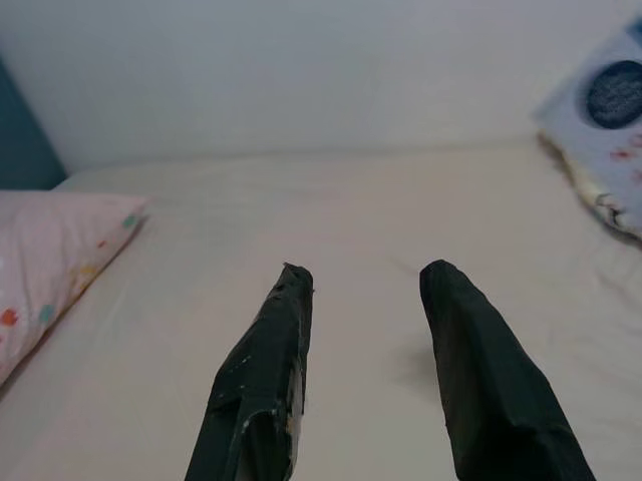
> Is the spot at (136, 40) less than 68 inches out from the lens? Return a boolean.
true
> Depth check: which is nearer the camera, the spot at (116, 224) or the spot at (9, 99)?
The spot at (116, 224) is closest.
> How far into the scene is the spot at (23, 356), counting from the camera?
Approximately 22.8 inches.
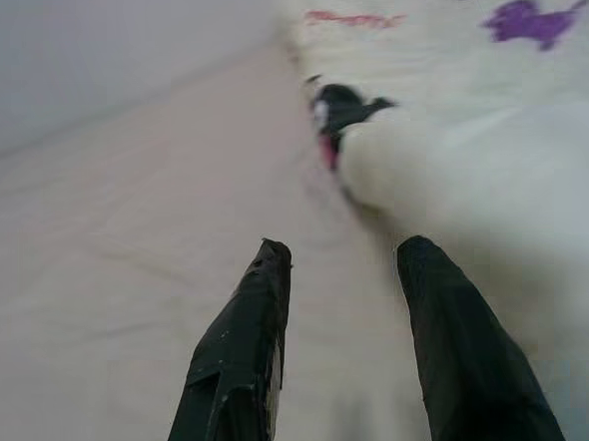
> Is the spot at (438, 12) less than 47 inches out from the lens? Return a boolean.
true
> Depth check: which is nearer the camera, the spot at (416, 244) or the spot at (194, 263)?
The spot at (416, 244) is closest.
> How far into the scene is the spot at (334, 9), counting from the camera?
Approximately 24.3 inches.
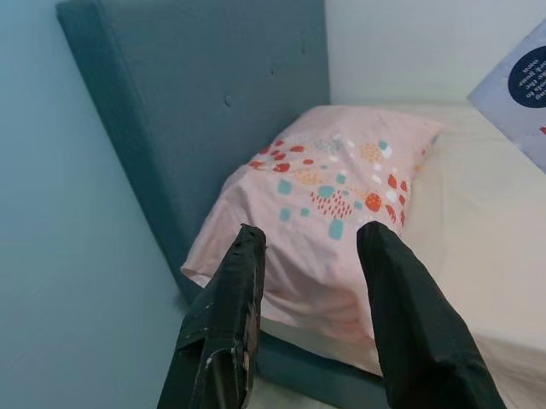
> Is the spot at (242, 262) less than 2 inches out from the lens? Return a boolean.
false
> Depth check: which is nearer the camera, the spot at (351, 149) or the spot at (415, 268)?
The spot at (415, 268) is closest.
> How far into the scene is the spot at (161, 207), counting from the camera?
Approximately 23.4 inches.
